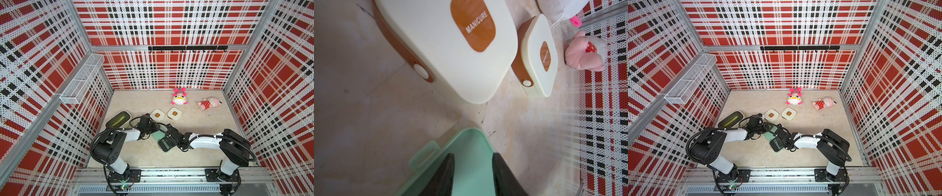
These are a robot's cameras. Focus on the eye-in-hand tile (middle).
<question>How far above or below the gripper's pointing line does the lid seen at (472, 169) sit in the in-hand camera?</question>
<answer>down 2.1 centimetres</answer>
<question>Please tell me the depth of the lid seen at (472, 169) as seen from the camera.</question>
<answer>10.9 centimetres</answer>
